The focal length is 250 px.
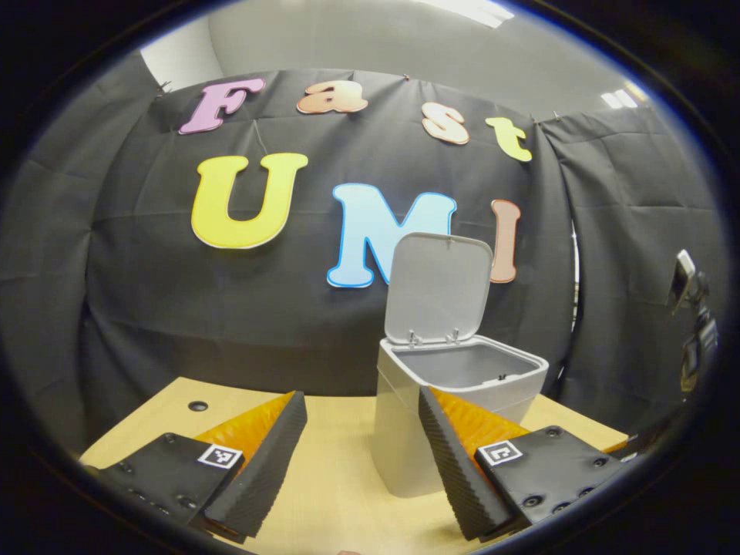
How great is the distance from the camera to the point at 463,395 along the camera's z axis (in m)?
0.235

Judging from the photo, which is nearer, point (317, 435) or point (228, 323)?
point (317, 435)

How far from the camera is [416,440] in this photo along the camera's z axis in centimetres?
24.9

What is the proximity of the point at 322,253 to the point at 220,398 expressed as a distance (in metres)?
0.616

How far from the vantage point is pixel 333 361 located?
27.57 inches

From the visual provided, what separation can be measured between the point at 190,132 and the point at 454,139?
3.579 feet

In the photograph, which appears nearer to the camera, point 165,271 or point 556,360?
point 165,271

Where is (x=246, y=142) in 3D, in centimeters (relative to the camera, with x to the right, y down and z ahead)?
(-43.5, -56.2, 68.2)

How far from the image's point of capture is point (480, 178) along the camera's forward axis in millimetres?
814

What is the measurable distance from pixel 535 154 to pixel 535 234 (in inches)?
20.11

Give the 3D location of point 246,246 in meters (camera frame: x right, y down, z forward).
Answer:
(-0.369, -0.110, 0.669)

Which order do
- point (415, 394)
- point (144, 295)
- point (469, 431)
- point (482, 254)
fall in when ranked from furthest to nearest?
1. point (144, 295)
2. point (482, 254)
3. point (415, 394)
4. point (469, 431)

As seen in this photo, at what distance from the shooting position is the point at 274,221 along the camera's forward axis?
68.0cm

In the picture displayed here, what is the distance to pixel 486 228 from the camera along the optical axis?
31.95 inches

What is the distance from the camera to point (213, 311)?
65.1 cm

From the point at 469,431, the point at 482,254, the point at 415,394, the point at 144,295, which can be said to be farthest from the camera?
the point at 144,295

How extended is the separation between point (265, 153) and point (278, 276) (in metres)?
0.490

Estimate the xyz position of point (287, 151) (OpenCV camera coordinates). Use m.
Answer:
(-0.273, -0.491, 0.704)

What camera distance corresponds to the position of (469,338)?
485 mm

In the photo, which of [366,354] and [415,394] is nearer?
[415,394]

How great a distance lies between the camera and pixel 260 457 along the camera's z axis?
0.065 m

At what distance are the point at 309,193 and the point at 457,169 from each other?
0.545 metres

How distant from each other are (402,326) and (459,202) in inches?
23.17
